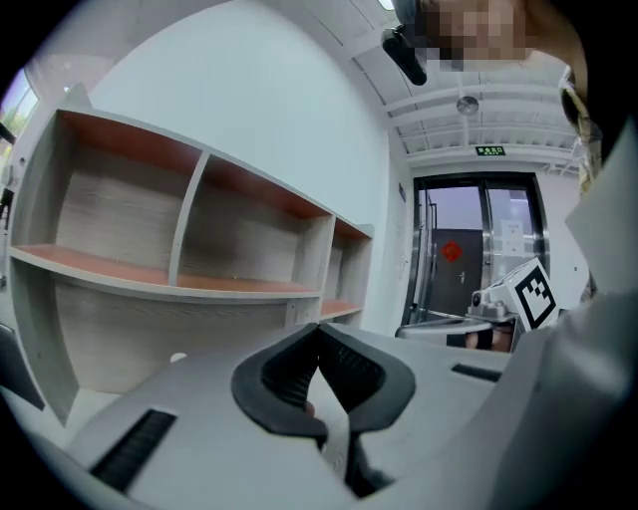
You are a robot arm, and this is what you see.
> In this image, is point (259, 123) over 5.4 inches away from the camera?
yes
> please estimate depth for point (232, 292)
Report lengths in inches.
approximately 8.7 inches
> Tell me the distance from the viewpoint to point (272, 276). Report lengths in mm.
approximately 415 millimetres
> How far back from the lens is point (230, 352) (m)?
approximately 0.332 metres
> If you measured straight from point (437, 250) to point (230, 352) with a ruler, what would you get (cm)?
approximately 269.4 centimetres
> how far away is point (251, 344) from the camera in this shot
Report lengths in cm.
approximately 37.5 centimetres
